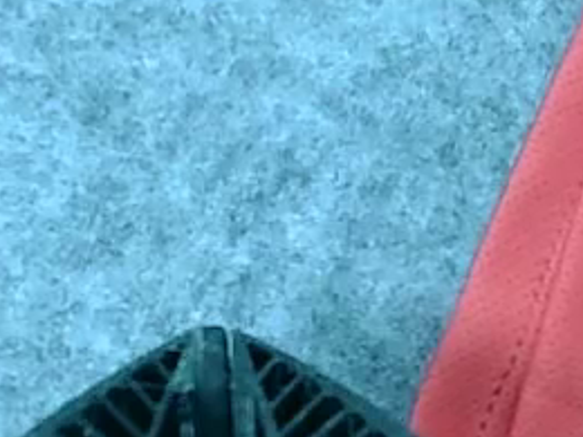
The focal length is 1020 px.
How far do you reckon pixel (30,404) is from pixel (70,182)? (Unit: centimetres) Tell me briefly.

The vector from pixel (30,404) to pixel (70,182) has a length of 3.2 cm.

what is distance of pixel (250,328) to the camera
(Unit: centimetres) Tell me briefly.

Pixel (250,328) appears at a camera distance of 14.7 cm.

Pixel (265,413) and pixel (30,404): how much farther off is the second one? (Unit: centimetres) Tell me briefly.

Relative to pixel (265,413), pixel (30,404) is further back by 3.4 cm.

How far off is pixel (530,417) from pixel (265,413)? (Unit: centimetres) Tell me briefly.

Pixel (265,413) and pixel (530,417) sit about 4.2 cm from each other.

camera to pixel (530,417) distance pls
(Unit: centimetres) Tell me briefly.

Pixel (530,417) sits 13.5 cm from the camera.

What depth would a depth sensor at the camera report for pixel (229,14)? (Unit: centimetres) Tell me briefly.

From the lens, pixel (229,14) is about 15.1 cm away.

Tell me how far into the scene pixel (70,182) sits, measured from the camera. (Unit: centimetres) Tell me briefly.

The z-distance from the camera to pixel (70,182) is 14.8 cm.

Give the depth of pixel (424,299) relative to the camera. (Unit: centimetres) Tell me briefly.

Pixel (424,299) has a depth from the camera of 14.8 cm.

